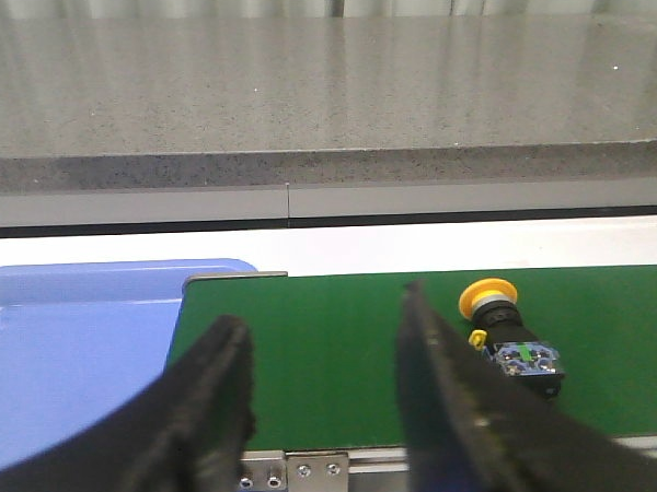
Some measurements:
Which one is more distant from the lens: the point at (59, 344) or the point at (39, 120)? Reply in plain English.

That would be the point at (39, 120).

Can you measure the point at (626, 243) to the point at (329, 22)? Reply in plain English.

Around 27.6 inches, point to point.

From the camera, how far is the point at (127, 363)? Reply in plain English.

Around 17.0 inches.

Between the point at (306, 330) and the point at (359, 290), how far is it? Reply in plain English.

I get 2.2 inches.

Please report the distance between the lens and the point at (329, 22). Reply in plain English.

The camera is 40.4 inches from the point at (329, 22).

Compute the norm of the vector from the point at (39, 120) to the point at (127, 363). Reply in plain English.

Approximately 13.2 inches.

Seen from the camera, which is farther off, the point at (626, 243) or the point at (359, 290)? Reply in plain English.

The point at (626, 243) is more distant.

